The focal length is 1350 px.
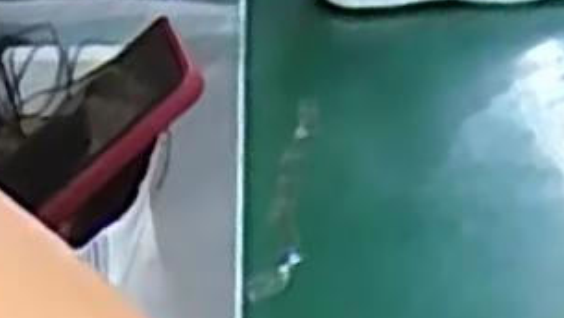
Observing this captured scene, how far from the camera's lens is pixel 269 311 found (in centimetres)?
64.6

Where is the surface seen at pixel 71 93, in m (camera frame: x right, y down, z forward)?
(-0.104, -0.033, 0.665)

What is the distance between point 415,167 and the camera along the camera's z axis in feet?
2.63

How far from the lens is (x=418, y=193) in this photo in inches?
30.43

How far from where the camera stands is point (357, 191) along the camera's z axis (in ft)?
2.55

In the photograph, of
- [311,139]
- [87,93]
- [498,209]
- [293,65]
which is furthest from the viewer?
[293,65]

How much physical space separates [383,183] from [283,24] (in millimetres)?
214

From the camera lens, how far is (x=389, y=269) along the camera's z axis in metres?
0.69

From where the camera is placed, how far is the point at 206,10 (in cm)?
100.7

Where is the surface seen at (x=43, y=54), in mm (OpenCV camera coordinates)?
(-117, -51, 660)

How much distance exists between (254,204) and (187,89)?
156mm

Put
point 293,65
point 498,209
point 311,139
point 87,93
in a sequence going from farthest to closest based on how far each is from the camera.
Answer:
point 293,65
point 311,139
point 498,209
point 87,93

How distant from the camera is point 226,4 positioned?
1.01 m

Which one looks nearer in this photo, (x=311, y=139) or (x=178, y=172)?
(x=178, y=172)

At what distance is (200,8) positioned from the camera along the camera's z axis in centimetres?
100.4

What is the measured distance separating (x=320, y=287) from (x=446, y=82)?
26.5 cm

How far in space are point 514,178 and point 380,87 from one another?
0.595 ft

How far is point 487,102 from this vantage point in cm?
85.2

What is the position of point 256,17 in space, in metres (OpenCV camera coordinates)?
(-0.018, -0.100, 0.953)

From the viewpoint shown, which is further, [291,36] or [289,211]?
[291,36]

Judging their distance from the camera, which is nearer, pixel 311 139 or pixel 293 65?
pixel 311 139

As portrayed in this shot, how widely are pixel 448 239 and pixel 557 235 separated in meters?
0.06

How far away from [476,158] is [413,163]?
0.121 feet
